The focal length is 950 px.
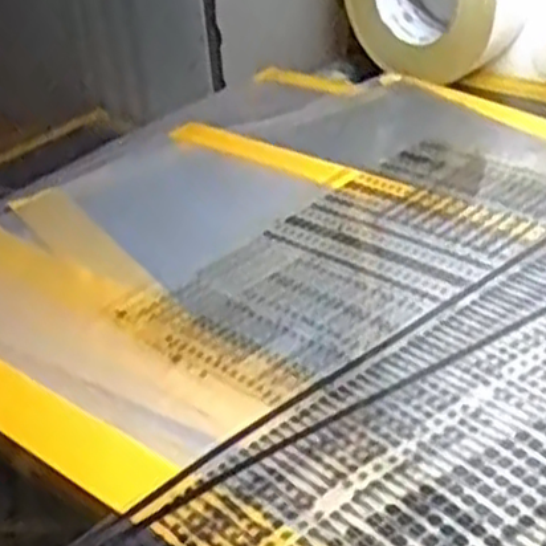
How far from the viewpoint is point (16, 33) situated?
1.270 m

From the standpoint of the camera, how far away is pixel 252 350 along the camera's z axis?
0.492 metres

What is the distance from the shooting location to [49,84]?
1308mm

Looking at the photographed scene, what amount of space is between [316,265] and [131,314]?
11.3 centimetres

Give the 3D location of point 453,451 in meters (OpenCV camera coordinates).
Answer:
(0.079, 0.078, 0.410)

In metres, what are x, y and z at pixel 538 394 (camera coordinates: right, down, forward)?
(0.123, 0.056, 0.438)

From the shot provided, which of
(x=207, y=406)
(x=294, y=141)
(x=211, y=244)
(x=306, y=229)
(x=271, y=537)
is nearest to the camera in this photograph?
(x=271, y=537)

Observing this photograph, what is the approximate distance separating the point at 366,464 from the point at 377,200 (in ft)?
0.817

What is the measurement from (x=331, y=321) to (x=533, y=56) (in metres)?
0.393

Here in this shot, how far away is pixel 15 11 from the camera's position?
1.251m

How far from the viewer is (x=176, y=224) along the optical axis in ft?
2.214

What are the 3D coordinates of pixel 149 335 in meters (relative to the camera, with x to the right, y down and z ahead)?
(-0.066, 0.034, 0.506)

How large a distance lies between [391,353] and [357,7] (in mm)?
424

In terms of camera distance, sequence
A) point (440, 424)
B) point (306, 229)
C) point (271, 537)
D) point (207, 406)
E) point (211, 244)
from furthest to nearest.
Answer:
1. point (211, 244)
2. point (306, 229)
3. point (207, 406)
4. point (440, 424)
5. point (271, 537)

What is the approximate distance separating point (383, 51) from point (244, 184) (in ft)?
0.756

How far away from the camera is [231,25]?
1106 mm

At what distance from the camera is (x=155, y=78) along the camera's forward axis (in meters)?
1.236

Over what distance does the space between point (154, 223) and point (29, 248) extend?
0.304 feet

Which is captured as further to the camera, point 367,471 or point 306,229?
point 306,229

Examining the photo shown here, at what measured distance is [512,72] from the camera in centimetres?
80.1

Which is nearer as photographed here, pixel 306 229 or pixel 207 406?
pixel 207 406

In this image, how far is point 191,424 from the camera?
480 millimetres

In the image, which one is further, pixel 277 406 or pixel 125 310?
pixel 125 310
